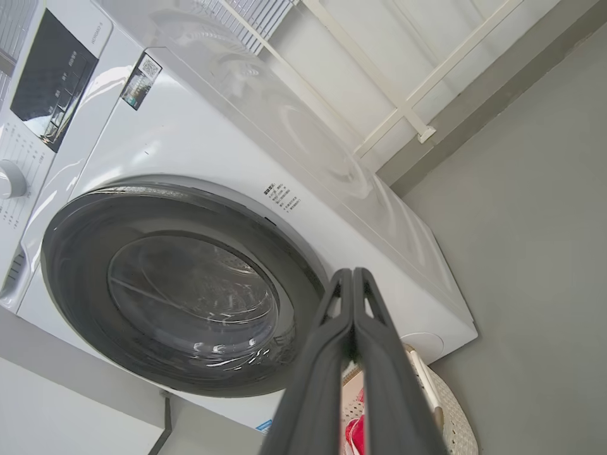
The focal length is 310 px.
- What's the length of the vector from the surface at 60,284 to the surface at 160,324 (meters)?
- About 0.187 meters.
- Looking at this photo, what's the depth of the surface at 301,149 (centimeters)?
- It's roughly 53.6 centimeters from the lens.
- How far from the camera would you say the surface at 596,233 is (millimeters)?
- Estimated at 501 millimeters.
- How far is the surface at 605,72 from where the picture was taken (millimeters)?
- That's 737 millimeters.
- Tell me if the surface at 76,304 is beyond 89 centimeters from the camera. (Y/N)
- N
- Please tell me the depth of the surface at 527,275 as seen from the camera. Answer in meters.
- The depth is 0.565 meters.
